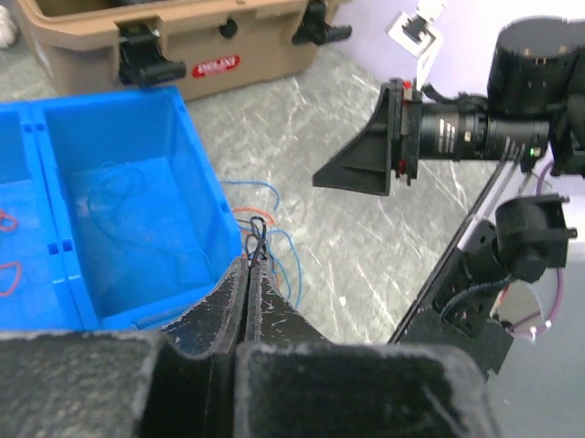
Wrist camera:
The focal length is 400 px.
the spot at x=471, y=145 observed depth: 36.6 centimetres.
est. distance the spot at x=73, y=245 to the spot at x=461, y=85: 68.0 centimetres.
distance from camera to the spot at x=461, y=85: 72.0 centimetres.
depth gap the spot at x=351, y=48 vs the spot at x=73, y=245: 48.1 centimetres.
